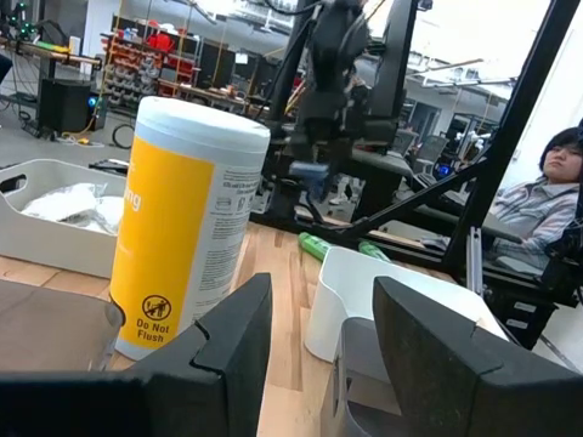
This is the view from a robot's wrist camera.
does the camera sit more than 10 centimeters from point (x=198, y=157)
Yes
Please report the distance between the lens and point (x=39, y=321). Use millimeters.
Roughly 289 millimeters
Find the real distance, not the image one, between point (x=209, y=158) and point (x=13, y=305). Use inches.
Roughly 7.4 inches
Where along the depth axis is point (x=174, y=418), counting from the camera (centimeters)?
Roughly 4.0 centimeters
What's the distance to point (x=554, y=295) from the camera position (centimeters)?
Roughly 80.1 centimeters
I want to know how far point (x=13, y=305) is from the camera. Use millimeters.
Roughly 295 millimeters
